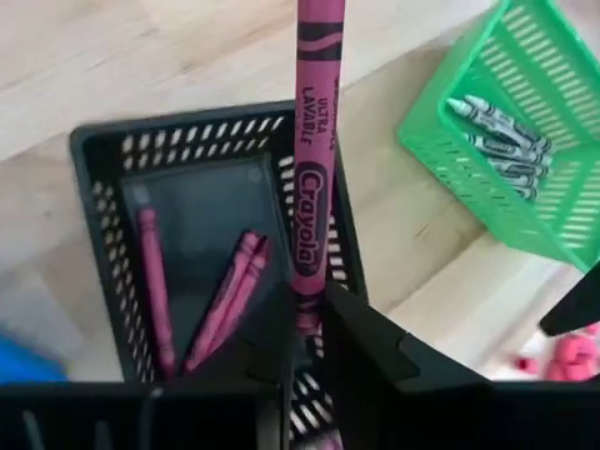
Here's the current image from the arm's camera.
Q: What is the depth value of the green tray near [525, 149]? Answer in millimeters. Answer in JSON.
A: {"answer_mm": 306}
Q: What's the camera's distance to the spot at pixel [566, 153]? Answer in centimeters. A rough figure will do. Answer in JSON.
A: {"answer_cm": 31}
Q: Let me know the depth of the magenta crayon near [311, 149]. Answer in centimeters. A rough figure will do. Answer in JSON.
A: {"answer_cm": 9}
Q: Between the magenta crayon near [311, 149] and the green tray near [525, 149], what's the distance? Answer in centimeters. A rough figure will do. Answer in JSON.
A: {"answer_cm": 28}
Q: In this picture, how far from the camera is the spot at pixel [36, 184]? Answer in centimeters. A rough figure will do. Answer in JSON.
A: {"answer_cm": 18}
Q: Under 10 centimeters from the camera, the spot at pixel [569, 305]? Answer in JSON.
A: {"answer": false}
